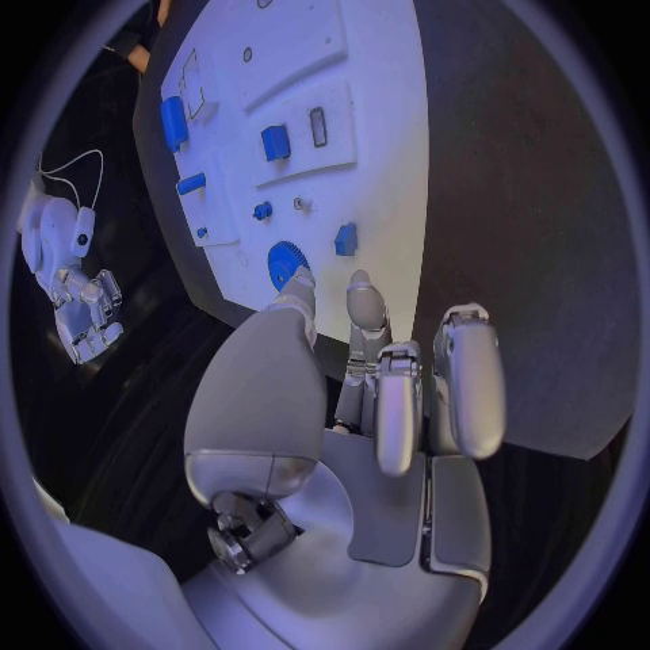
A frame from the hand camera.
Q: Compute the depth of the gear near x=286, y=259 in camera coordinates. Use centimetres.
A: Maybe 19.2cm.
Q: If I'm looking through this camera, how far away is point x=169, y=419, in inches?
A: That's 21.2in.
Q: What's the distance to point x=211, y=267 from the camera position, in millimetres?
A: About 323mm.
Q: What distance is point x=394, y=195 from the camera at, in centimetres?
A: 12.0cm, roughly.
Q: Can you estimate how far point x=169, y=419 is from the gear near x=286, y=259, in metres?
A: Roughly 0.767m in a straight line.
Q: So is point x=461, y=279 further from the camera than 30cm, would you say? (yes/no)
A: no
